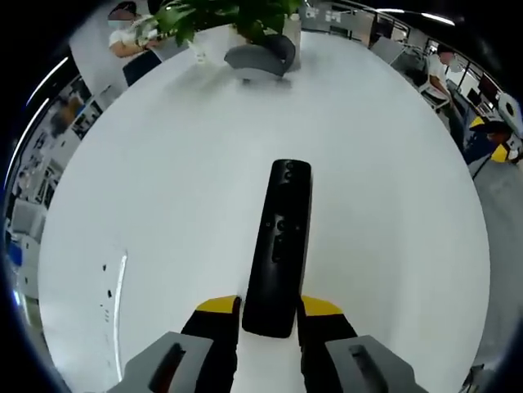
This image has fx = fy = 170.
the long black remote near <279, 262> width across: 1.5 inches
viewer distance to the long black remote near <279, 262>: 4.9 inches
